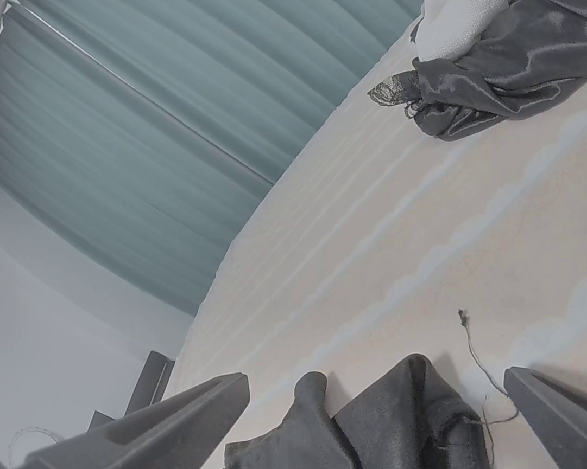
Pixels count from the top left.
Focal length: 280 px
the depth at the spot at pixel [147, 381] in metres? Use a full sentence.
In this image, the depth of the spot at pixel [147, 381] is roughly 2.01 m.
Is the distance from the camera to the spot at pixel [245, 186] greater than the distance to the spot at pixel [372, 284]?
Yes.
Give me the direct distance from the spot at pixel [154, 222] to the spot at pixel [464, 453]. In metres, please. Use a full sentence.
Measured in 3D, the distance from the spot at pixel [154, 222] to the spot at pixel [464, 453] is 2.25 m.
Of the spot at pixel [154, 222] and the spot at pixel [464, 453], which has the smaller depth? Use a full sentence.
Between the spot at pixel [154, 222] and the spot at pixel [464, 453], the one closer to the camera is the spot at pixel [464, 453].
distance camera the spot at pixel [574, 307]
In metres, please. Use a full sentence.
The range from the camera to the spot at pixel [574, 307] is 0.07 m.
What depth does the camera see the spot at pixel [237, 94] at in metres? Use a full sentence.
Seen from the camera, the spot at pixel [237, 94] lies at a depth of 1.46 m.
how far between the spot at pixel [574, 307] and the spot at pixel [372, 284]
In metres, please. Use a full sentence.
Between the spot at pixel [574, 307] and the spot at pixel [372, 284], the distance is 0.14 m.
